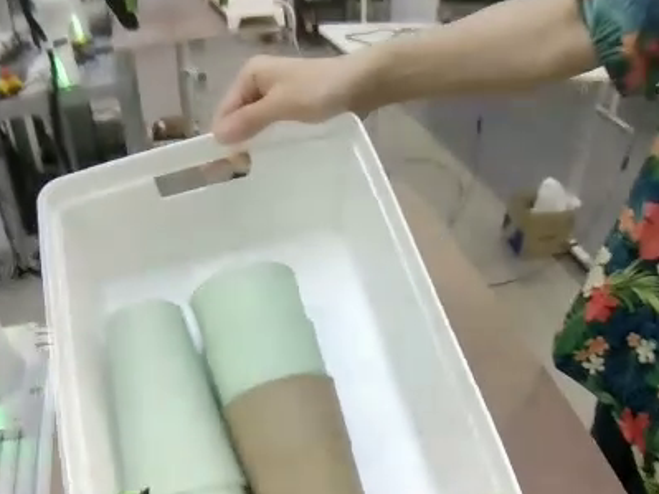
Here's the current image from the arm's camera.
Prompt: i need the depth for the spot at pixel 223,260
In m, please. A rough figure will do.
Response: 0.54

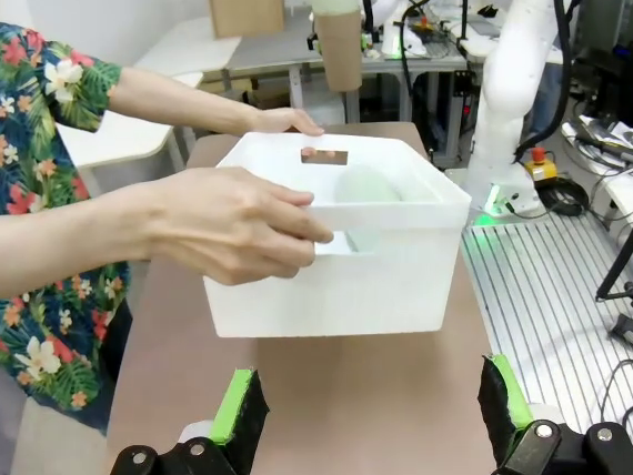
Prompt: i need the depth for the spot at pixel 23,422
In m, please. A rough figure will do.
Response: 1.34

